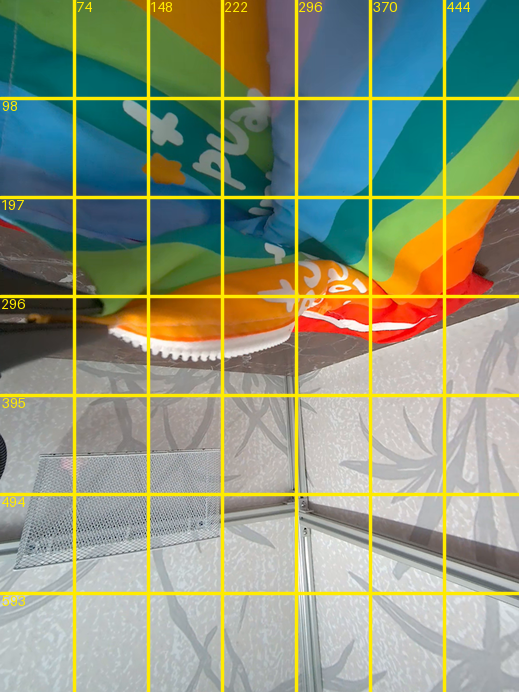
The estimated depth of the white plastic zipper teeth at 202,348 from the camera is 110mm.
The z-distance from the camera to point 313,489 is 867mm.
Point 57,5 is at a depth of 106mm.
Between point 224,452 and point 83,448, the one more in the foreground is point 83,448.
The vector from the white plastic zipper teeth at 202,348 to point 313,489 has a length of 870mm.
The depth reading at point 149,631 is 682mm.
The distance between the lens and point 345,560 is 739mm.
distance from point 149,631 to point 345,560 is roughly 422mm
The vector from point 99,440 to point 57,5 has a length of 769mm.
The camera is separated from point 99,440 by 725mm.
